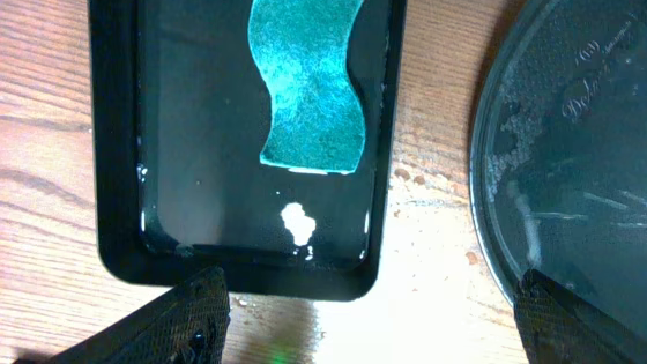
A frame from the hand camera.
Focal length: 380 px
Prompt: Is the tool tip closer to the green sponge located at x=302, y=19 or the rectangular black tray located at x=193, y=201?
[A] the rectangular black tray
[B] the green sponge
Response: B

